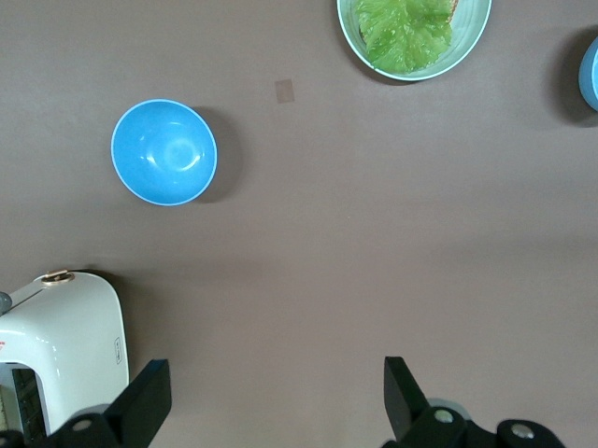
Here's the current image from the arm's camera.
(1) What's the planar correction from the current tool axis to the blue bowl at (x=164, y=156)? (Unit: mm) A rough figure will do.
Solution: 182 to the left and 132 up
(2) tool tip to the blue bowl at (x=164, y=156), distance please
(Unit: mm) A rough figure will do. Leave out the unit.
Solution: 418
